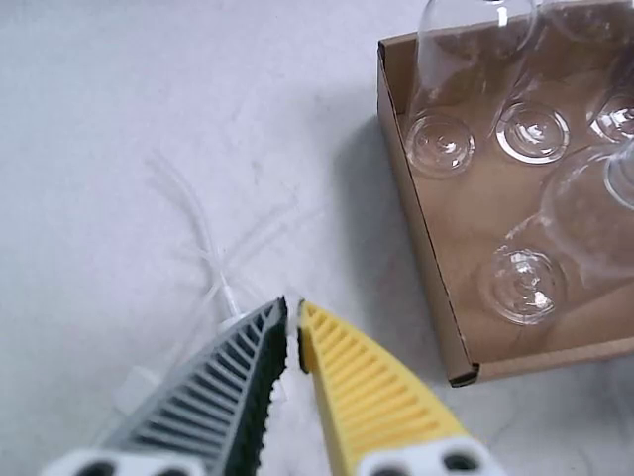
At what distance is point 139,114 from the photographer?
0.928 feet

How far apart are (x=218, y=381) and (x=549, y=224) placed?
0.622 ft

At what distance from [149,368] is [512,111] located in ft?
0.772

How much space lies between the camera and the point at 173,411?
0.291 feet

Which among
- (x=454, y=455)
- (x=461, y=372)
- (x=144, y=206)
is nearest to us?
(x=454, y=455)

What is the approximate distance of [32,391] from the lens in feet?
0.724

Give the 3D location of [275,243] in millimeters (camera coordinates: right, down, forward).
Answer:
(-23, 3, 240)

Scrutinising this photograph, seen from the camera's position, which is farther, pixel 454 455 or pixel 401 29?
pixel 401 29

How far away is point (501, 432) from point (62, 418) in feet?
0.666

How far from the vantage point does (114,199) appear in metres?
0.260

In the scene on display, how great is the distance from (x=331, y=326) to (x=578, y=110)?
0.689 feet

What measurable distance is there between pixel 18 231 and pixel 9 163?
0.050 m

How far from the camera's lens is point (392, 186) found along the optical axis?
0.811ft

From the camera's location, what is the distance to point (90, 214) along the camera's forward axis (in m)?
0.257

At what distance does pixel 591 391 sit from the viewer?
19.8 centimetres

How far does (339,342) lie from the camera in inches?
4.60

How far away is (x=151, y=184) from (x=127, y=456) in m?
0.209

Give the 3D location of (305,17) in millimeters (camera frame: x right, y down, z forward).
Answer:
(-9, -150, 304)

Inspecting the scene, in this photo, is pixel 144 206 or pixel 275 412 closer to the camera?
pixel 275 412

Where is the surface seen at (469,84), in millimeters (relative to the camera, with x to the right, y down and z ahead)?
(76, -78, 227)

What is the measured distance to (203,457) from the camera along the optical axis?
0.261 feet

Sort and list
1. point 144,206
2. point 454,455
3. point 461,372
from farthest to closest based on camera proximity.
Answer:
point 144,206 > point 461,372 > point 454,455

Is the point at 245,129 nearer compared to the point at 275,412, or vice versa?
the point at 275,412
